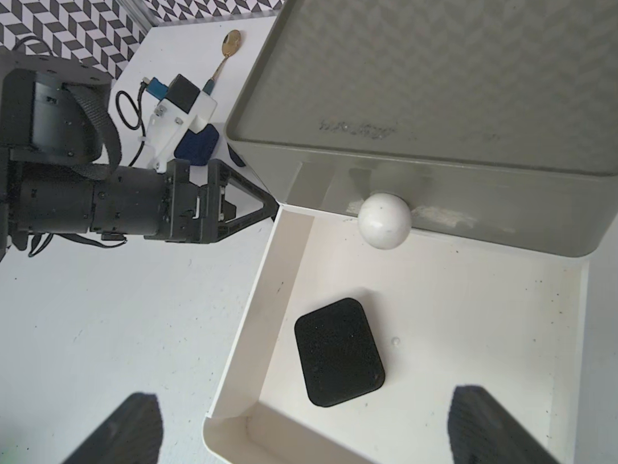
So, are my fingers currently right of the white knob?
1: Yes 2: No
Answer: 2
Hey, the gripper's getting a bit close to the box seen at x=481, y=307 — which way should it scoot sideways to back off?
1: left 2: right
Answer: 1
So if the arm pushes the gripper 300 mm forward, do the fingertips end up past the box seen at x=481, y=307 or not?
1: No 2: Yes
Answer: 2
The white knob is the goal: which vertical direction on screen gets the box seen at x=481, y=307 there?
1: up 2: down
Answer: 1
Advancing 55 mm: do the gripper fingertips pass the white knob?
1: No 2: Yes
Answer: 1
